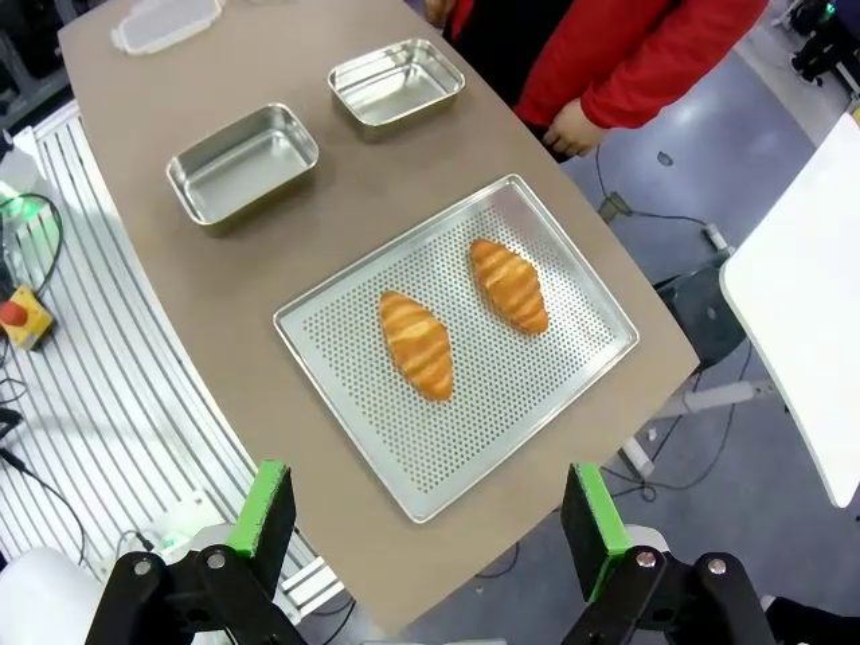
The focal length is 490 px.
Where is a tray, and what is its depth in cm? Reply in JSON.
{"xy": [538, 383], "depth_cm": 62.1}
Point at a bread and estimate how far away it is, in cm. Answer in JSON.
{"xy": [415, 344], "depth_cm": 55.4}
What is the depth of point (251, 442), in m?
0.539
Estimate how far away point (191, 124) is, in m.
0.620
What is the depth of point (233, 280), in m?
0.580
